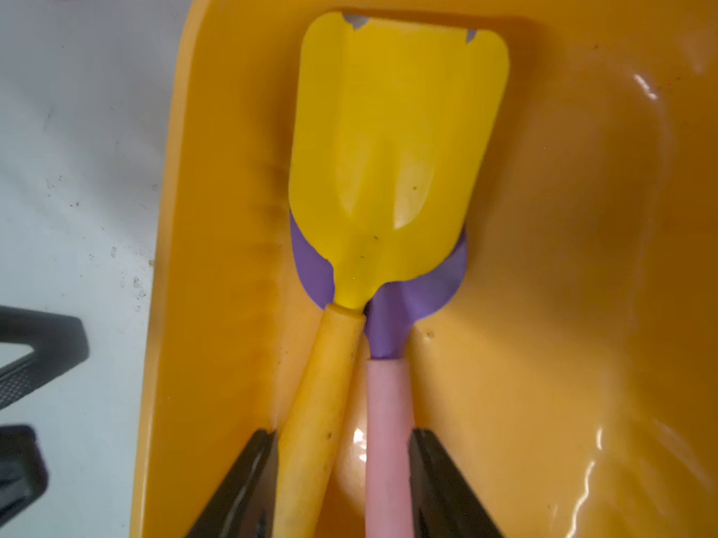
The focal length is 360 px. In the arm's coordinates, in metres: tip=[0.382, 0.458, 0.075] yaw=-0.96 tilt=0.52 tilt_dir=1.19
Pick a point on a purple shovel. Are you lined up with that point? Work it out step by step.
Purple shovel: pixel (405, 302)
Spot straight below the gripper: (368, 386)
Gap right in the image ~ 0.012 m
Gap up in the image ~ 0.029 m
Image right, in the arm's axes = (cos(yaw), sin(yaw)) = (cos(-0.96), sin(-0.96)) = (0.574, -0.819)
Image up, in the arm's axes = (-sin(yaw), cos(yaw)) = (0.819, 0.574)
Move = gap right * image right + gap up * image up = 0.012 * (0.574, -0.819) + 0.029 * (0.819, 0.574) = (0.031, 0.007) m
New position = tip + move = (0.382, 0.458) + (0.031, 0.007) = (0.413, 0.465) m
Distance to move = sqrt(0.031**2 + 0.007**2) = 0.032 m
Lined up (within 0.02 m)? 0.032 >= 0.02, so no
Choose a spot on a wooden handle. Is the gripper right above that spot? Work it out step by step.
Wooden handle: pixel (309, 435)
Spot straight below the gripper: (368, 386)
Gap right in the image ~ -0.020 m
Gap up in the image ~ -0.016 m
Image right, in the arm's axes = (cos(yaw), sin(yaw)) = (cos(-0.96), sin(-0.96)) = (0.574, -0.819)
Image up, in the arm's axes = (-sin(yaw), cos(yaw)) = (0.819, 0.574)
Move = gap right * image right + gap up * image up = -0.020 * (0.574, -0.819) + (-0.016) * (0.819, 0.574) = (-0.025, 0.007) m
New position = tip + move = (0.382, 0.458) + (-0.025, 0.007) = (0.357, 0.465) m
Distance to move = sqrt((-0.025)**2 + 0.007**2) = 0.026 m
Lined up (within 0.02 m)? 0.026 >= 0.02, so no
